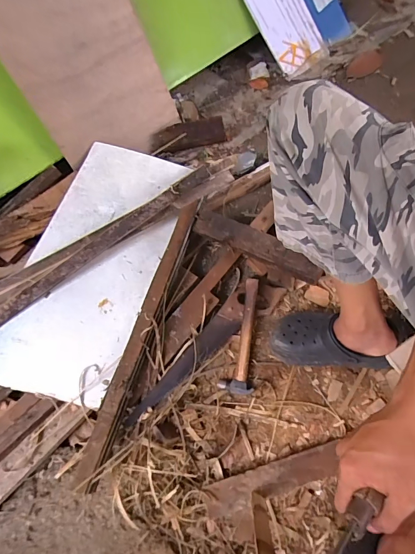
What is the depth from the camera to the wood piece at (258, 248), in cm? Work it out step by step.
Edge pixels: (197, 218), (323, 274)
Actual size across the view ≈ 31.3 cm
Size in pixels = √((323 - 197)² + (274 - 218)²) = 138 px
Focal length ≈ 360 px
Distance from the camera = focal length × actual size / size in pixels = 360 × 31.3 / 138 = 81.7 cm
